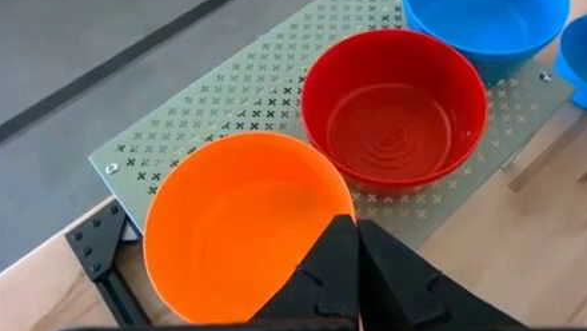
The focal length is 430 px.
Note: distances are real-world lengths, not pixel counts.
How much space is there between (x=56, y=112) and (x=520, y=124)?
1.673m

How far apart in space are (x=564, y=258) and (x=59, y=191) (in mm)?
1495

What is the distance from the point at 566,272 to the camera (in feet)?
1.253

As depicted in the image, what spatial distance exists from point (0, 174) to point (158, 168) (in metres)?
1.507

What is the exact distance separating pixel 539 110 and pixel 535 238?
153 mm

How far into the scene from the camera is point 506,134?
30.2 cm

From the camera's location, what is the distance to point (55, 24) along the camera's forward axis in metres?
1.850

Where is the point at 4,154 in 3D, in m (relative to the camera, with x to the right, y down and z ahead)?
(-1.006, -0.040, 1.565)

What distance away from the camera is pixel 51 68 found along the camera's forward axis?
1.750m

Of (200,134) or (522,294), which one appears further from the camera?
(522,294)

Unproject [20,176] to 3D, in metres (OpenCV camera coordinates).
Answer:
(-0.923, 0.038, 1.519)

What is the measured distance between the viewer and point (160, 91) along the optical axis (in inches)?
63.72

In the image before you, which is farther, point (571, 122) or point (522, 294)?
point (571, 122)

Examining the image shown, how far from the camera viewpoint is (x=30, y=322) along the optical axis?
0.432 m

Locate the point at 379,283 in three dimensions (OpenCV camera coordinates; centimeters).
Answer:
(1.6, 2.1, 7.7)

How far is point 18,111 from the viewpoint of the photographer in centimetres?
168.2

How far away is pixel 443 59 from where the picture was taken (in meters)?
0.267

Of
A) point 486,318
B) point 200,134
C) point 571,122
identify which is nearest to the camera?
point 486,318

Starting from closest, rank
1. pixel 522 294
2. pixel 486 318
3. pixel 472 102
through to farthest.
1. pixel 486 318
2. pixel 472 102
3. pixel 522 294

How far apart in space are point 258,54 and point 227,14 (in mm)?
1495

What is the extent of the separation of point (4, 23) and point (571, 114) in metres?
2.176

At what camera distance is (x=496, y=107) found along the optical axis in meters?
0.312
